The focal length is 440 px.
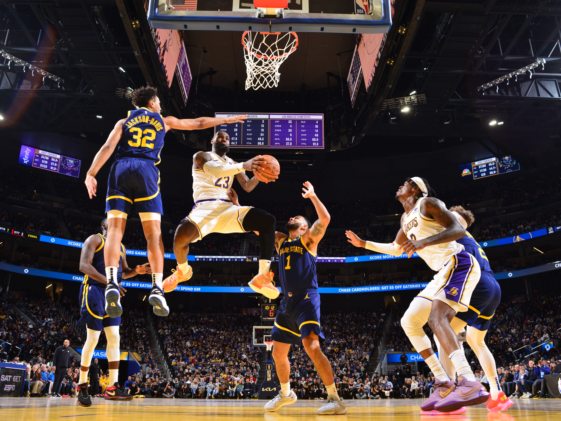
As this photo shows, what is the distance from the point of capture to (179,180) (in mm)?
32771

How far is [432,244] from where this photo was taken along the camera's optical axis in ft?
14.1

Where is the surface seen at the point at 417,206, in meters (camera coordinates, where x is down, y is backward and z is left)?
(-0.04, -4.83, -1.51)

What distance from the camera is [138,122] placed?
4.78m

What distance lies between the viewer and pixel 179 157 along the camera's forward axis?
106ft

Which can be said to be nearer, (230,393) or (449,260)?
(449,260)

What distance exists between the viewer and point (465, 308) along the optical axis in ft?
14.5

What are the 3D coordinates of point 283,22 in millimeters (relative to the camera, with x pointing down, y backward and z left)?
(-2512, -5806, -37)

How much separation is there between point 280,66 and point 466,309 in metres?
18.1

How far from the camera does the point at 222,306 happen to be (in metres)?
30.4

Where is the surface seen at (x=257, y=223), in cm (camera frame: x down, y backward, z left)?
(15, -505, 27)

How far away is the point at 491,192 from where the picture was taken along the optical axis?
3075 centimetres

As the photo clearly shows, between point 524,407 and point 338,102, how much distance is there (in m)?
17.9

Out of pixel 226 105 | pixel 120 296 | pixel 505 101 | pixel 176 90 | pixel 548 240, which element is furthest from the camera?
pixel 548 240

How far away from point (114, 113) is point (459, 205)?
712 inches

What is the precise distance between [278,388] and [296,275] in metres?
11.0

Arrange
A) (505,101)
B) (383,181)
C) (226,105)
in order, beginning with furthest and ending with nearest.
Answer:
(383,181) → (226,105) → (505,101)

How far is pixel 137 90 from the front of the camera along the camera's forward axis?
5.13m

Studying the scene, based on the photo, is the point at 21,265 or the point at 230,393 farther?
the point at 21,265

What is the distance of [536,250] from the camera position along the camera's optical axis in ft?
91.3

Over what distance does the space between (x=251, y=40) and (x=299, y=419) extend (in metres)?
12.2

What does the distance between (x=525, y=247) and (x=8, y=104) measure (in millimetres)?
30532
